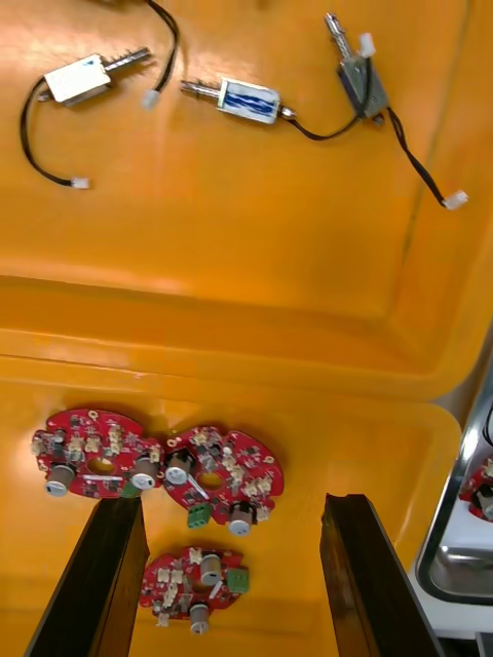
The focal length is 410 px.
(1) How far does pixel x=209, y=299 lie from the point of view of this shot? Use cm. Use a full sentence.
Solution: From where the picture was taken, pixel x=209, y=299 is about 25.2 centimeters away.
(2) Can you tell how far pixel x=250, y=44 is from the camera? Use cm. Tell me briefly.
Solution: Pixel x=250, y=44 appears at a camera distance of 20.6 centimeters.
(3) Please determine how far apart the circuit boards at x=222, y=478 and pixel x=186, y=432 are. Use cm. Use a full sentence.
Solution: A straight line from the circuit boards at x=222, y=478 to pixel x=186, y=432 would be 4.4 centimeters long.
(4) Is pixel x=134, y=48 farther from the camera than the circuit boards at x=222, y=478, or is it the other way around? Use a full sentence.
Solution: Between pixel x=134, y=48 and the circuit boards at x=222, y=478, the object deeper in the scene is the circuit boards at x=222, y=478.
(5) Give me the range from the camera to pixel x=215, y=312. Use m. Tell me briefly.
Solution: Looking through the camera, pixel x=215, y=312 is about 0.238 meters away.
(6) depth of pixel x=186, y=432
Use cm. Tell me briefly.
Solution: Pixel x=186, y=432 sits 27.2 centimeters from the camera.
